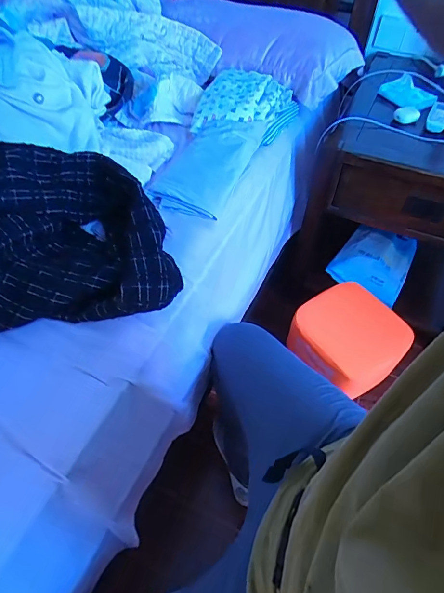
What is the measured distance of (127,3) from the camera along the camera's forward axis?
1106 mm

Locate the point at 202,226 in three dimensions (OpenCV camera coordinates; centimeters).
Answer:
(-3.9, -14.0, 73.7)

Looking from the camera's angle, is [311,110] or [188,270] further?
[311,110]

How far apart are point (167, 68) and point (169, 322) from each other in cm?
84.3

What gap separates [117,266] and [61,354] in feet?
0.516

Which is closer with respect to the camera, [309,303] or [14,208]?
[14,208]

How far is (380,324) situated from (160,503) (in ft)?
2.435

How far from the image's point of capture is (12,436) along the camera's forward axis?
1.574ft

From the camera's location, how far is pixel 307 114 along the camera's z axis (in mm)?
1017

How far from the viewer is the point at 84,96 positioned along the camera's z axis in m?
0.734

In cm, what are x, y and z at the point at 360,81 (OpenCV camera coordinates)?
(39.9, -61.9, 106.3)

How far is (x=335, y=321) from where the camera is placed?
3.482 feet

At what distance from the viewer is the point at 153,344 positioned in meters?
0.602

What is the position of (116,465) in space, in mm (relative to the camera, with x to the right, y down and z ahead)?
(-164, 263, 573)

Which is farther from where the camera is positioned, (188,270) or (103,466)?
(188,270)

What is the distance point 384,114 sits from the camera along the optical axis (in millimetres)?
940

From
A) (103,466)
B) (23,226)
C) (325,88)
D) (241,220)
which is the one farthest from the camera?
(325,88)

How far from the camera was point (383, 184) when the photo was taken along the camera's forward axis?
84.1 centimetres

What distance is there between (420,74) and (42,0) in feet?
3.710

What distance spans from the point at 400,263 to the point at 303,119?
1.843 feet

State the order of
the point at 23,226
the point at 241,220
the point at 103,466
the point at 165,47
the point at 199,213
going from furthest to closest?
the point at 165,47 → the point at 241,220 → the point at 199,213 → the point at 23,226 → the point at 103,466

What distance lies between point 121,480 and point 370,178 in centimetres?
79.3

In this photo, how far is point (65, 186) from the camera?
0.653 m
